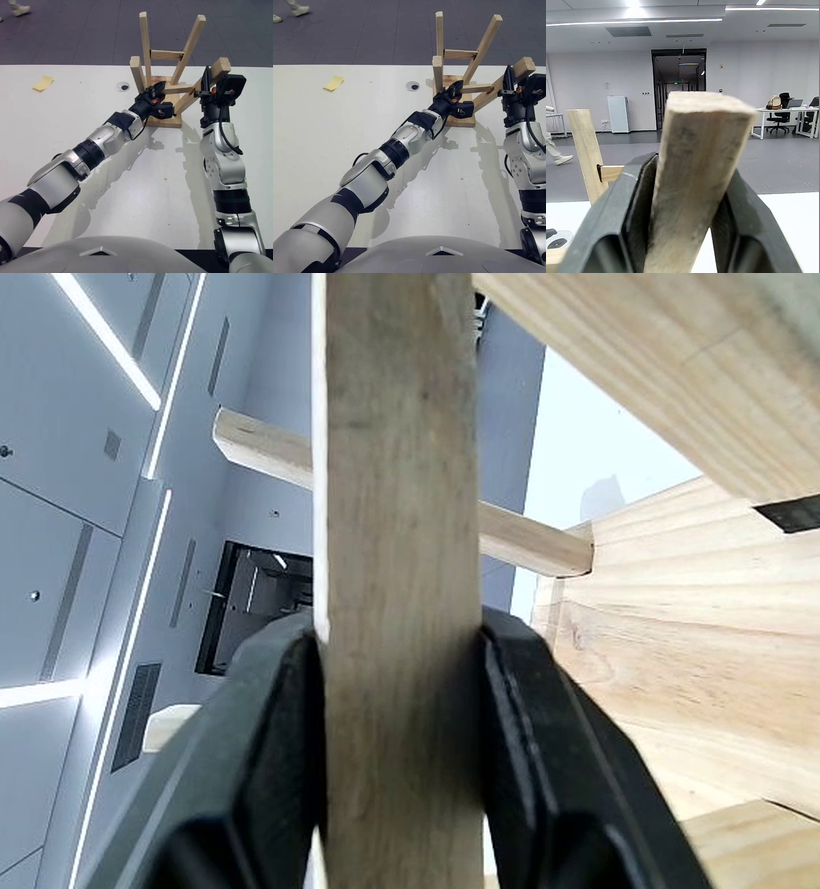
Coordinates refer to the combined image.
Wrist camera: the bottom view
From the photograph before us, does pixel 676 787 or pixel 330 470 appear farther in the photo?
pixel 676 787

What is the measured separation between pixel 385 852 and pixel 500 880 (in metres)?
0.018

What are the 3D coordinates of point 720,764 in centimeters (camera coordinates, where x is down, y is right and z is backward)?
(7.7, 13.0, -17.7)

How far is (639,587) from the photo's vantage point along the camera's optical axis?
258 mm

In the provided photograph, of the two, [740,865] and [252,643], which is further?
[740,865]

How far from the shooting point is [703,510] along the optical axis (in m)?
0.224

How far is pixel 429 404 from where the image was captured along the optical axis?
3.12 inches

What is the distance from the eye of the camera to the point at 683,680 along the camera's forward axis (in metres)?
0.209

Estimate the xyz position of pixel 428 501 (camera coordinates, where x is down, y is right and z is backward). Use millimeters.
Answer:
(-14, 3, -77)

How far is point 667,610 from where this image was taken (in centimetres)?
23.1

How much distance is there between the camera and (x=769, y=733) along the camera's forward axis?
6.31 inches

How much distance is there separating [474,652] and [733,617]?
0.568 feet

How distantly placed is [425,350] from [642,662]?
22.0cm

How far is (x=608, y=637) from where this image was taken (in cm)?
27.4

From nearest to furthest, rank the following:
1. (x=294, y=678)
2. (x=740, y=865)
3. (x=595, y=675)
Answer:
(x=294, y=678)
(x=740, y=865)
(x=595, y=675)

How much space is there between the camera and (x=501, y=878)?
0.062m

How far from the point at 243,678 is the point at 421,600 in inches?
1.18
